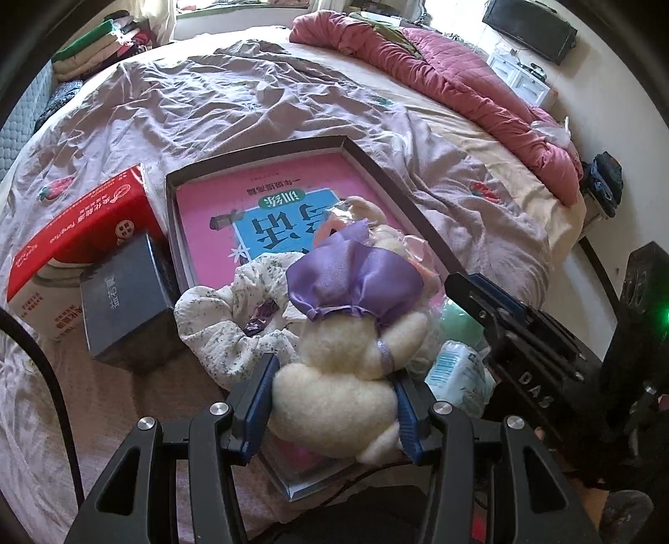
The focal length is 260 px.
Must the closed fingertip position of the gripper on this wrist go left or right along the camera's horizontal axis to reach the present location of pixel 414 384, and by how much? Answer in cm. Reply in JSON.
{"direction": "right", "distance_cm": 3.3}

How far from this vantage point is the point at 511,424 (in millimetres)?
62

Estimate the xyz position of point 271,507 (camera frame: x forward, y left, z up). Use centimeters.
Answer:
(13.3, 4.4, -15.4)

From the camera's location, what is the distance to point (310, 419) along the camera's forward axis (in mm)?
87

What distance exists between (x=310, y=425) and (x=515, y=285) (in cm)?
32.3

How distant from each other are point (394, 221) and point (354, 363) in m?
0.213

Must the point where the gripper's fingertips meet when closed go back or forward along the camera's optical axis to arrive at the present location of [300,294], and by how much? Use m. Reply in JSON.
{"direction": "back", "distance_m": 0.024}

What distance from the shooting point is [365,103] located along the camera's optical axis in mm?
392

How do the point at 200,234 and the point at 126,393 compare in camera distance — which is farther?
the point at 200,234

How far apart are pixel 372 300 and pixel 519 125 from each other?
0.788 metres

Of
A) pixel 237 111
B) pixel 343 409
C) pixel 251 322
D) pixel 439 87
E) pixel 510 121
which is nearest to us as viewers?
pixel 343 409

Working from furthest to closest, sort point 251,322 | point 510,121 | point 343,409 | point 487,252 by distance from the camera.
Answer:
point 510,121, point 487,252, point 251,322, point 343,409

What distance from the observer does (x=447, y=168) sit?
346 mm

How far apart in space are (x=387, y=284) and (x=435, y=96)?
784mm

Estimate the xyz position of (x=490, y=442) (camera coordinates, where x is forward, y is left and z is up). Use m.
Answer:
(0.061, -0.051, -0.048)

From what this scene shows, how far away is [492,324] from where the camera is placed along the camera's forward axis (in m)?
0.118

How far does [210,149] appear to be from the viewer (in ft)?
0.844

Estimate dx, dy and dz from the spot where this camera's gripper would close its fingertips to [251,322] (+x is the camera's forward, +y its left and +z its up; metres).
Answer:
(0.011, 0.045, 0.018)

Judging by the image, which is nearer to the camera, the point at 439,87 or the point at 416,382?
the point at 416,382

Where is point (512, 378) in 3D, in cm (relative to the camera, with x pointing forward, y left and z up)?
(8.7, -7.9, -3.7)

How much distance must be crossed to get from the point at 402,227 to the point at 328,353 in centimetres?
21.1

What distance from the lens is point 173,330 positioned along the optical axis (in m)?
0.148

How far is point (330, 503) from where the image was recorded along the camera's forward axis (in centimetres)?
15.9

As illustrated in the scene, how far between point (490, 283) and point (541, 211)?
44.0 cm

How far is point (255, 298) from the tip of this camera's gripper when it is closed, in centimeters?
5.5

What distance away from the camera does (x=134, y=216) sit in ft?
0.464
